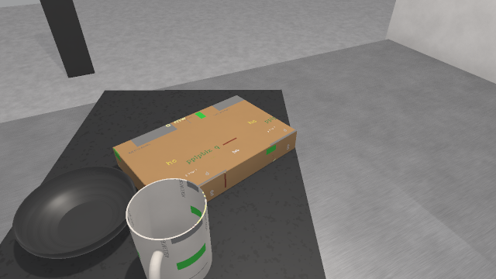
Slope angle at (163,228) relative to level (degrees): 90
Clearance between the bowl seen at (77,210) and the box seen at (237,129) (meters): 0.007
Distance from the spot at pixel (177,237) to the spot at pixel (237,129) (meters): 0.259
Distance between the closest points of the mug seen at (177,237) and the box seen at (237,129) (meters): 0.013
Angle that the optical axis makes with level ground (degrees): 38
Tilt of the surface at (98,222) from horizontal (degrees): 0
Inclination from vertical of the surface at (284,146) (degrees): 0
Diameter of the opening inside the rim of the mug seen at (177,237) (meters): 0.076
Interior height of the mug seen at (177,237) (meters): 0.094
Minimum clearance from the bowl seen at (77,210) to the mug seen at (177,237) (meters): 0.033
